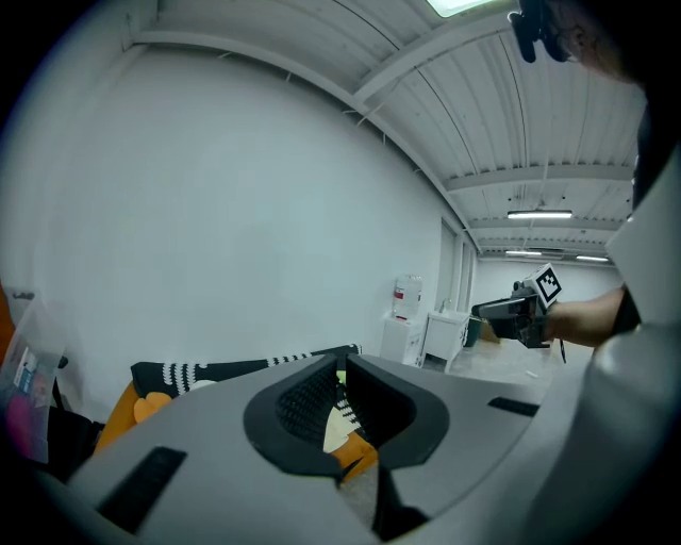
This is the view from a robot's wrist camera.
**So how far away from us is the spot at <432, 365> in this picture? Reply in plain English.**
From where the picture was taken, the spot at <432, 365> is about 2066 mm away.

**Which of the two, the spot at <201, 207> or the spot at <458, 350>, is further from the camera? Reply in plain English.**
Between the spot at <458, 350> and the spot at <201, 207>, the one that lies farther from the camera is the spot at <458, 350>.

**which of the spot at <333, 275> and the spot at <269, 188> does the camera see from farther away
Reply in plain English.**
Ranking the spot at <333, 275> and the spot at <269, 188> by depth, the farther comes out as the spot at <333, 275>.

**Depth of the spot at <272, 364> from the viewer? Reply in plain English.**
The distance from the camera to the spot at <272, 364> is 868 mm.

